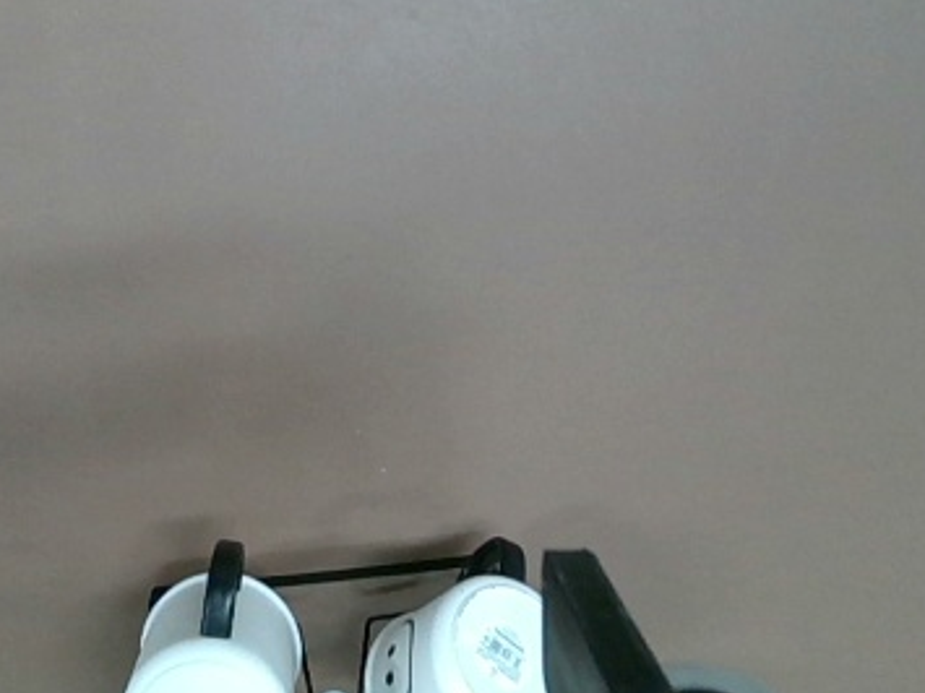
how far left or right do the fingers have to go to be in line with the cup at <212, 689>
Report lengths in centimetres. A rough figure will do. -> Left by 4 centimetres
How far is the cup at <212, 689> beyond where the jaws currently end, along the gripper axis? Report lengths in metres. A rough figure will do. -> 0.34 metres
